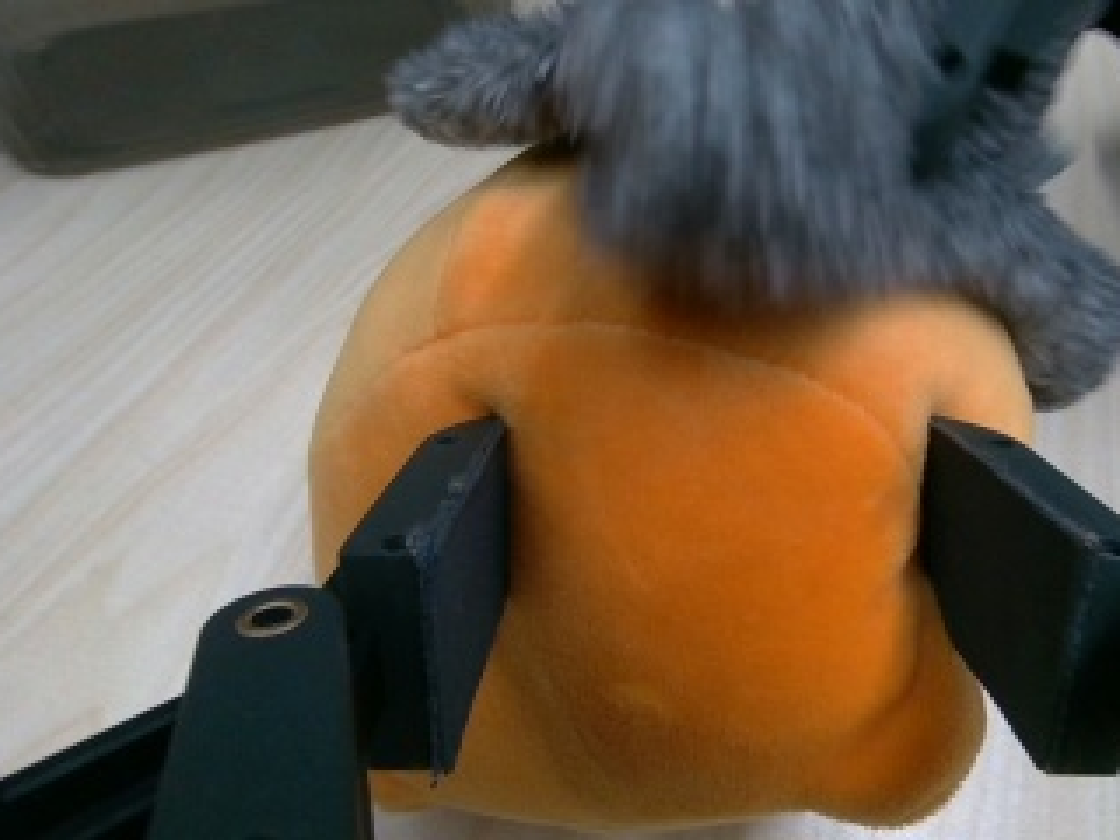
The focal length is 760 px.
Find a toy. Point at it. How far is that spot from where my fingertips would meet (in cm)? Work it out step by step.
Where the fingertips would meet: pixel (716, 463), depth ≈ 11.2 cm
Toy: pixel (715, 292), depth ≈ 7.5 cm
Forward = object depth − fingertip depth = 7.5 − 11.2 = -3.7 cm
Right of the fingertips ≈ -0.4 cm
Down from the fingertips ≈ -1.9 cm
Total distance = √(forward² + right² + down²) = √((-3.7)² + (-0.4)² + (-1.9)²) = 4.2 cm
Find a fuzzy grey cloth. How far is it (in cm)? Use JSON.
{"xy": [733, 106], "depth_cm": 7.6}
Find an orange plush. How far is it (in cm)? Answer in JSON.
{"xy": [726, 680], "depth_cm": 8.4}
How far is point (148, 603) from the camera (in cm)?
17.3
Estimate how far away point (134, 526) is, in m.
0.186
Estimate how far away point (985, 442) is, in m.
0.083
